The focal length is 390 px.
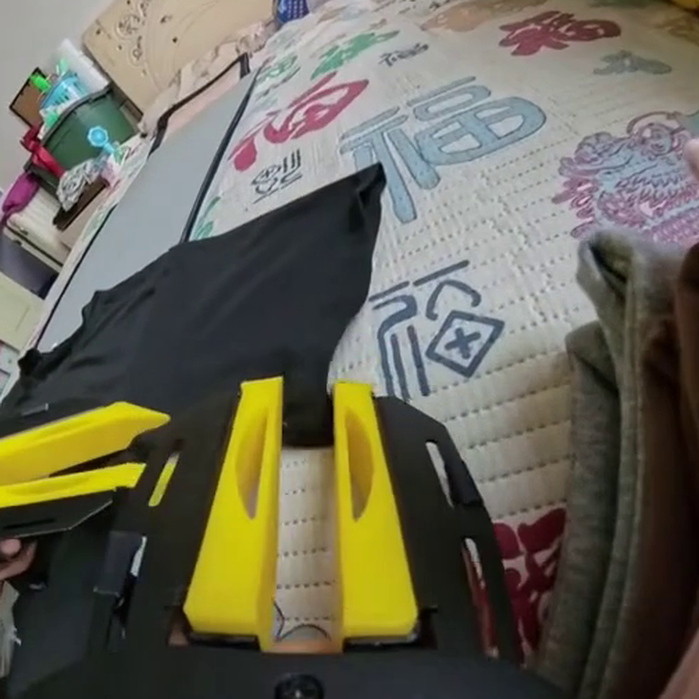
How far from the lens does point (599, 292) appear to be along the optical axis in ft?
0.432

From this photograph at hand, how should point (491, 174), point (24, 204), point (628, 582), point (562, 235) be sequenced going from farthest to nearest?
point (24, 204) > point (491, 174) > point (562, 235) > point (628, 582)

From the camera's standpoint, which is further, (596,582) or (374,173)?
(374,173)

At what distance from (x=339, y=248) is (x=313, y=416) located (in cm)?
13.9

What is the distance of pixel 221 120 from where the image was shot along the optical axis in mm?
911

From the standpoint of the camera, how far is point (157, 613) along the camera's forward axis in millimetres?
51

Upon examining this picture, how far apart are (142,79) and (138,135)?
492 millimetres

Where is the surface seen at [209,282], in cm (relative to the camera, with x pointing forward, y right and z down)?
(37.2, -13.6, -6.8)

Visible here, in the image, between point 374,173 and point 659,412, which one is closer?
point 659,412

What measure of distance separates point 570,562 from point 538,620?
0.030 metres

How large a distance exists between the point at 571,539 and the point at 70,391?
569mm

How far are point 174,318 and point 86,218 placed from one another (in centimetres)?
215.5

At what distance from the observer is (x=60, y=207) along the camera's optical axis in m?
2.076

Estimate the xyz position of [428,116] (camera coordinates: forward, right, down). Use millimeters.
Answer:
(368, 84, -238)

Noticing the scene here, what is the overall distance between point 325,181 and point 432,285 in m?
0.208

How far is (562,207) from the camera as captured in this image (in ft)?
0.751

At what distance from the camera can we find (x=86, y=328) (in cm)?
50.5

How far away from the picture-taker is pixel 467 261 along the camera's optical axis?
242 mm

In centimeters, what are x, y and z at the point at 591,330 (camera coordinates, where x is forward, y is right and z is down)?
(16.0, 10.8, -1.1)

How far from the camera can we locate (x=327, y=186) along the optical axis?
0.357 metres

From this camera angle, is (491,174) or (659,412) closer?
(659,412)

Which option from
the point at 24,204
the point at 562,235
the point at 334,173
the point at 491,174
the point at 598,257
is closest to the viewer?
the point at 598,257

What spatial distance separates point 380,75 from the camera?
0.509 m
